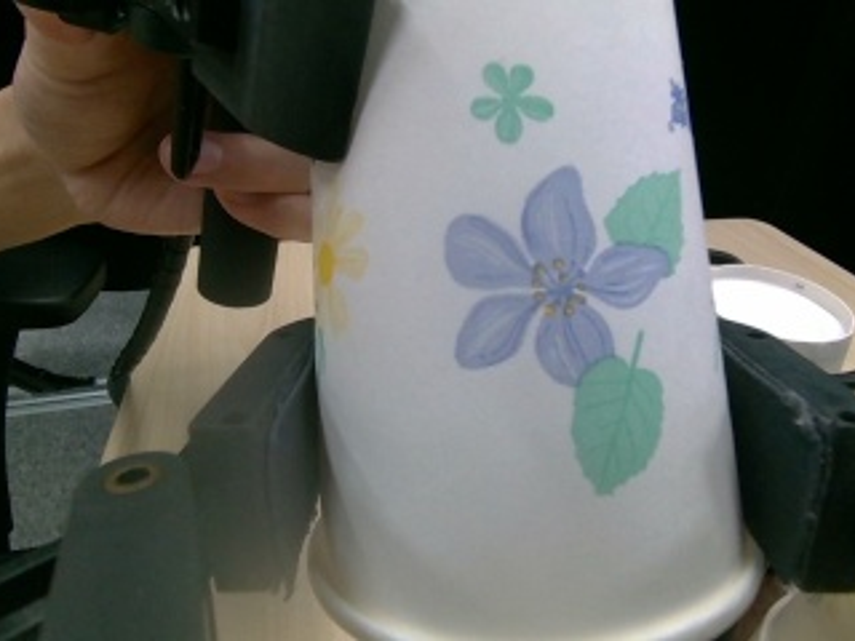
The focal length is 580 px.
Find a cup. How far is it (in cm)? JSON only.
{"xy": [530, 519], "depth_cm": 6.6}
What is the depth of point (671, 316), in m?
0.070
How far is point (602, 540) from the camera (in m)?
0.067
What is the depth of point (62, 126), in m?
0.173
